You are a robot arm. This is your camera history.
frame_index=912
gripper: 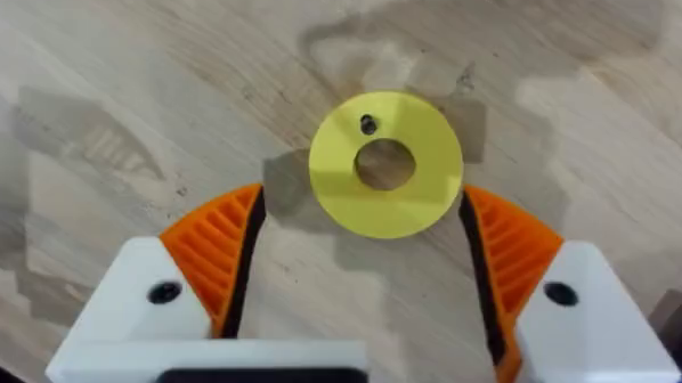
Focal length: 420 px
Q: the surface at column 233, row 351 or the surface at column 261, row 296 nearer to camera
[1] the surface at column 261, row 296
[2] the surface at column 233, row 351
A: [2] the surface at column 233, row 351
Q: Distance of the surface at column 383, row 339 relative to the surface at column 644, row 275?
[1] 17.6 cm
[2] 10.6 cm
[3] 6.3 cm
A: [1] 17.6 cm
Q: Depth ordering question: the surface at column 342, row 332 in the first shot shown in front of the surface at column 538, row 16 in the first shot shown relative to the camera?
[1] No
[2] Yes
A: [1] No
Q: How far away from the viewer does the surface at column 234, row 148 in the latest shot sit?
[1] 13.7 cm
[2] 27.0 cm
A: [2] 27.0 cm
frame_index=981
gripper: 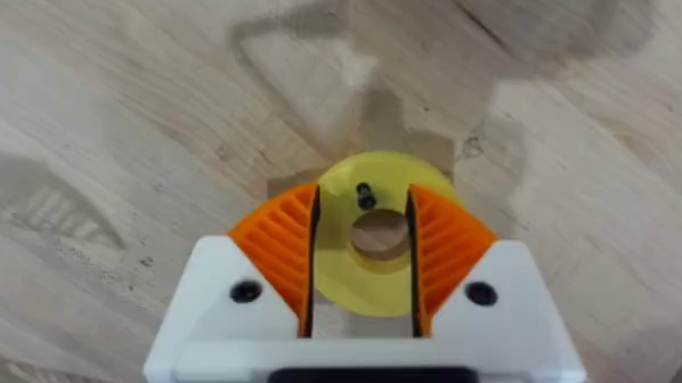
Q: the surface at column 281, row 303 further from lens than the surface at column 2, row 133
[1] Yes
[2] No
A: [2] No
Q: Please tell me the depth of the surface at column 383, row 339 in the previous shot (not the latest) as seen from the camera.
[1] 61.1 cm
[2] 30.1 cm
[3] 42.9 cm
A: [2] 30.1 cm
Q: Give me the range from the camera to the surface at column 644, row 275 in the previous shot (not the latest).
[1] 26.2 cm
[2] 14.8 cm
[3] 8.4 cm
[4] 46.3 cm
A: [1] 26.2 cm
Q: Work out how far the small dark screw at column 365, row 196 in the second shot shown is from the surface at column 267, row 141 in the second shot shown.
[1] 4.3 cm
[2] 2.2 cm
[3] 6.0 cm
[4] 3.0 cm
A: [3] 6.0 cm
